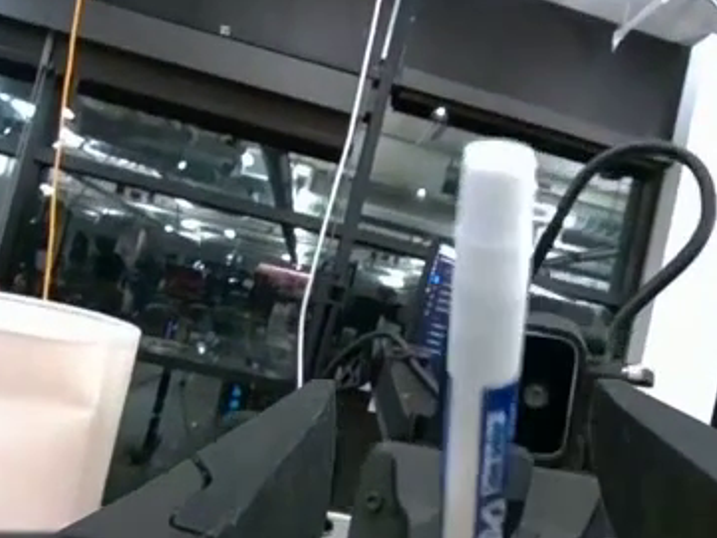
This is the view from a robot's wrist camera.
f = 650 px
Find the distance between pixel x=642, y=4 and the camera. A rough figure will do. 3.2 m.
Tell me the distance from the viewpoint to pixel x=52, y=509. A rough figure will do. 0.4 m.
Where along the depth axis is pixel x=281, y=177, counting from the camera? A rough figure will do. 3.6 m.
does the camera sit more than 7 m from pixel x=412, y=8 No.
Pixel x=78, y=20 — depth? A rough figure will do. 3.2 m.
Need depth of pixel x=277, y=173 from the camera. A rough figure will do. 3.6 m.
